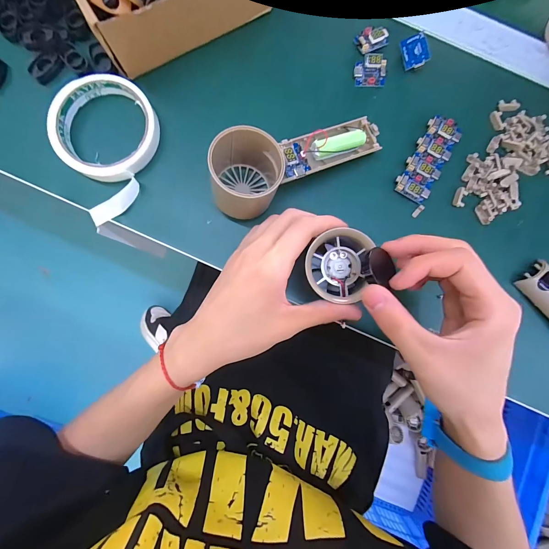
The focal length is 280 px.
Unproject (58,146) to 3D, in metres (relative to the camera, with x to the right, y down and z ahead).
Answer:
(-0.192, -0.114, 0.250)

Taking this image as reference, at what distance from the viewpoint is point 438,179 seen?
0.27m

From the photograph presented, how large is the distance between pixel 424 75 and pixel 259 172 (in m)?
0.19

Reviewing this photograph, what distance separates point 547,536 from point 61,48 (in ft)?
4.69

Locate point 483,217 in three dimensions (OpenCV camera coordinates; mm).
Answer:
(198, -54, 266)

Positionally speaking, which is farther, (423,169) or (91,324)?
(91,324)

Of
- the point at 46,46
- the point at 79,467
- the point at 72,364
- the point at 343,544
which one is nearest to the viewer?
the point at 343,544

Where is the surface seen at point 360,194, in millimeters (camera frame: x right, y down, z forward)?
(83, -77, 270)

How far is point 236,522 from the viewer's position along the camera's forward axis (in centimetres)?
22.4

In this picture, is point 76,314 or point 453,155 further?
point 76,314

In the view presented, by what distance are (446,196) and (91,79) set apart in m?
0.34

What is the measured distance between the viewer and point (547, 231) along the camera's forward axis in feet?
0.89

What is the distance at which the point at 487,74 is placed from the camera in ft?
0.91

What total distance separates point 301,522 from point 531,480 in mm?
768

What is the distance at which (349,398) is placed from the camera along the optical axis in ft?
1.21

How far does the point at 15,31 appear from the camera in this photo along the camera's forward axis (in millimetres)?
260

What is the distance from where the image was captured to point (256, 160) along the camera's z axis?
26.6 centimetres

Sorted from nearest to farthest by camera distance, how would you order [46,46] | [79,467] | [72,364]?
[79,467]
[46,46]
[72,364]

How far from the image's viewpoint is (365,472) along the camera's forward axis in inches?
13.73

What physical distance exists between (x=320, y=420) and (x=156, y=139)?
14.24 inches

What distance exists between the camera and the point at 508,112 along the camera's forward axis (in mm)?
273

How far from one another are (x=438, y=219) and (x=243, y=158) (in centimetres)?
19.5

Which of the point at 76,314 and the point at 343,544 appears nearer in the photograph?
the point at 343,544
